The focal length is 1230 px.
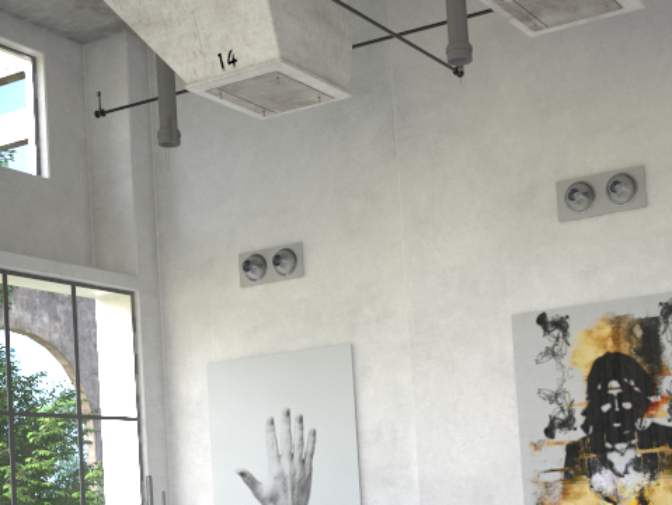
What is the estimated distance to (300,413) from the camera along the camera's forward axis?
16.0 m

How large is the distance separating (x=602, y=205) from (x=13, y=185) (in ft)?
25.6

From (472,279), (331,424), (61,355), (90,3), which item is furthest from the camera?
(61,355)

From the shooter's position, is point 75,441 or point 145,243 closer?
point 145,243

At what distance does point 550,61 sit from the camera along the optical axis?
46.9ft

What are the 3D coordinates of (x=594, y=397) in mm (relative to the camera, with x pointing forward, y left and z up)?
(13344, -2837, -1584)

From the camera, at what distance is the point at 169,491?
668 inches

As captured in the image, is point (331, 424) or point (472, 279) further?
point (331, 424)

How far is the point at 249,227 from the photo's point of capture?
55.4ft

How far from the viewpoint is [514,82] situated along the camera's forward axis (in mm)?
14500

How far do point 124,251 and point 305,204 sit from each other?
2.79 m

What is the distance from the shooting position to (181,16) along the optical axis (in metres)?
12.0

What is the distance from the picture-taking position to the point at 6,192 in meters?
16.6

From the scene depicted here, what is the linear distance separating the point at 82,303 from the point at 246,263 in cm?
3175

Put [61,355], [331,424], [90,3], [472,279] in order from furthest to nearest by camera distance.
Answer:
1. [61,355]
2. [90,3]
3. [331,424]
4. [472,279]

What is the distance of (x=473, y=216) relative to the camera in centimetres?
1453

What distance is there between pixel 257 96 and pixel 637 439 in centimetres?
535

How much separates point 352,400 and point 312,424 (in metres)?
0.69

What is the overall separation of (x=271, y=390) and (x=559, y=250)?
452 cm

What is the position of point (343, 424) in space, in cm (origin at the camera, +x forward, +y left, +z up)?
(1559, -8, -218)

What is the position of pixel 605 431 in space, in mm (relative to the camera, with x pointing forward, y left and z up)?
(13218, -2944, -1941)

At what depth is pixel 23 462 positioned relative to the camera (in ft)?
112

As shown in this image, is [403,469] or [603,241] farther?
[403,469]
